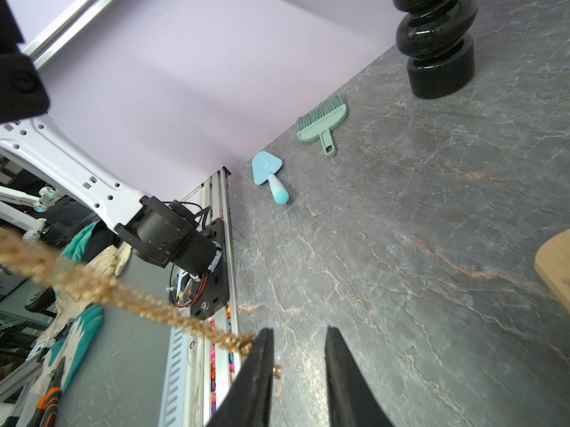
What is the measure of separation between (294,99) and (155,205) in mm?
425

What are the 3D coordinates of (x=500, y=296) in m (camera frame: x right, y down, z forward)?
(0.180, 0.065, 0.193)

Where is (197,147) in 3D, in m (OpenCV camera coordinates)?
(-0.223, -0.159, 0.623)

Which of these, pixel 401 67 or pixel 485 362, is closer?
pixel 485 362

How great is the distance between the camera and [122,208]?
1.095 ft

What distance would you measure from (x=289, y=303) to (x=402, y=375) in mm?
142

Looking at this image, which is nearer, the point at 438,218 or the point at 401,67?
the point at 438,218

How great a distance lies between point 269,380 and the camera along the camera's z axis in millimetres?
93

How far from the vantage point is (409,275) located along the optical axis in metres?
0.243

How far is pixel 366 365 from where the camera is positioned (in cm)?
22.1

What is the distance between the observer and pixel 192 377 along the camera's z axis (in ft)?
1.071

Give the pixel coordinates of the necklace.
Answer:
(174, 319)

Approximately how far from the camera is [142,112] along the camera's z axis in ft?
1.813

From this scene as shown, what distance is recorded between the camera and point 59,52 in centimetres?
45.7

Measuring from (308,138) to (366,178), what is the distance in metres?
0.193

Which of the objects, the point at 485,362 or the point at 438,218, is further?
the point at 438,218

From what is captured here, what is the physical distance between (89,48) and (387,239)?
2.052ft

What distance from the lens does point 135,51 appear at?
1.608ft
